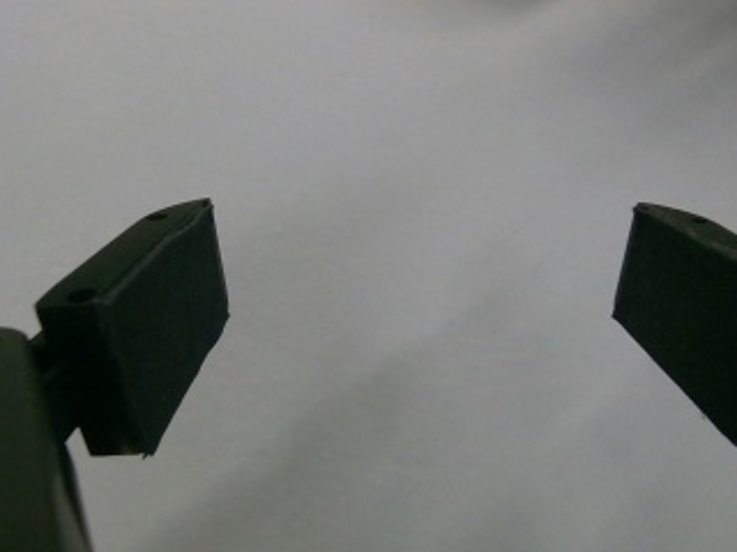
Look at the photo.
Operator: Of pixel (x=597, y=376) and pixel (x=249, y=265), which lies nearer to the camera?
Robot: pixel (x=597, y=376)
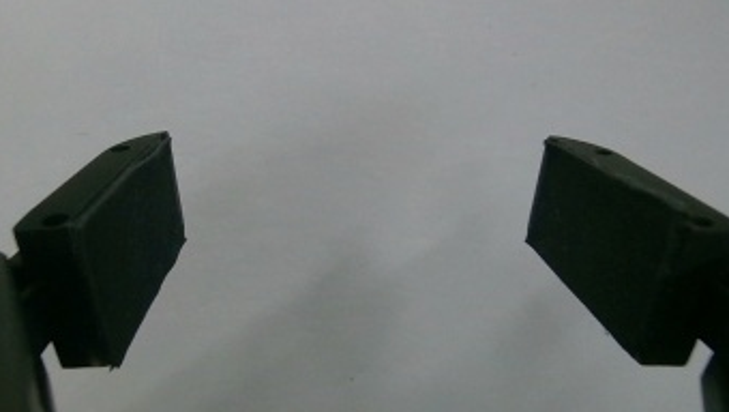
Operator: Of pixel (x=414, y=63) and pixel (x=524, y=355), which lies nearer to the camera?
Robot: pixel (x=524, y=355)
